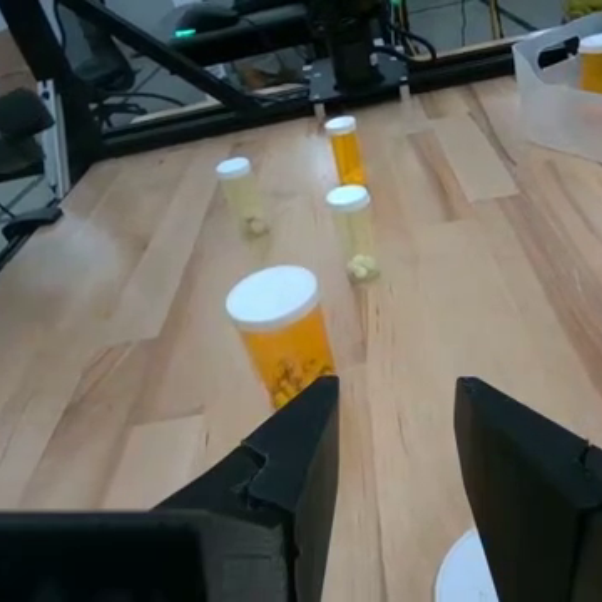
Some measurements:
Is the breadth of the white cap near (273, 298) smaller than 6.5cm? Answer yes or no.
yes

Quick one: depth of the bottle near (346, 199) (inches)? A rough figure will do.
It's about 13in away.

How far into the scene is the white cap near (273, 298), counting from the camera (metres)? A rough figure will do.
Around 0.26m.

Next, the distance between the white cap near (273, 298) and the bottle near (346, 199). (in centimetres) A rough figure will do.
I'd say 11cm.

